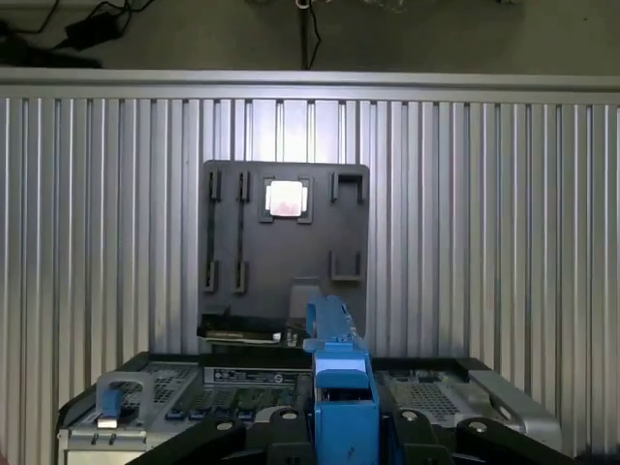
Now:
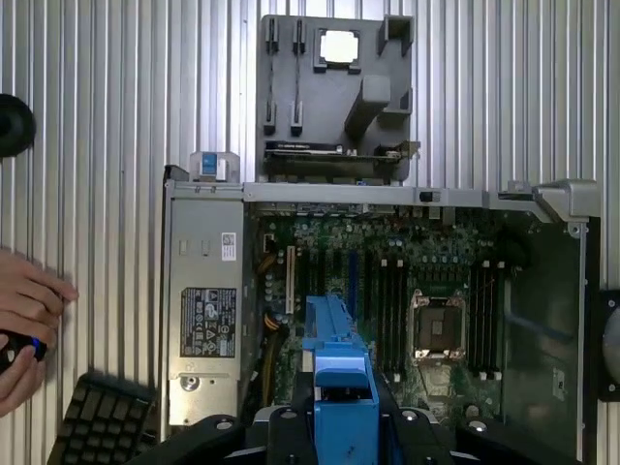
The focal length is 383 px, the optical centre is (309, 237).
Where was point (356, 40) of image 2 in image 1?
[306, 190]
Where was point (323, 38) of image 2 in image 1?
[268, 188]
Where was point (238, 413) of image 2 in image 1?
out of view
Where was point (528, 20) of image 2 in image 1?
[501, 158]
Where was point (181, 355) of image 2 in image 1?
out of view
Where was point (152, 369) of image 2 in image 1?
out of view
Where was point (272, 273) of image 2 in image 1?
hidden
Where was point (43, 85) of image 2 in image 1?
out of view
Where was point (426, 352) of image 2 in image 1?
out of view
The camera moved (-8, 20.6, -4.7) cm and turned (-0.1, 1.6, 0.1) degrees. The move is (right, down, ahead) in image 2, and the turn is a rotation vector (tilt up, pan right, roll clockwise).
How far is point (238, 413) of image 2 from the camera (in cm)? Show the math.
Match in image 1: out of view, so can't triangulate
Depth by eye ≈ 35.8 cm
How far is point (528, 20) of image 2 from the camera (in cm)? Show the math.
Match in image 1: (501, 158)
Lens distortion: small
Corrected for the turn = (501, 158) rotated by (0.1, -1.6, -0.1) degrees = (488, 158)
Parallax in y = 158 − 20 = 138 px
Pixels from centre = 158 − 237 = -79 px
Depth = (focal length × move down − pixels from centre × move ahead) ÷ parallax = (383 × 20.6 − (-79) × (-4.7)) ÷ 138 = (7889.8 − 371.3) ÷ 138 = 7518.5 ÷ 138 = 54.5 cm
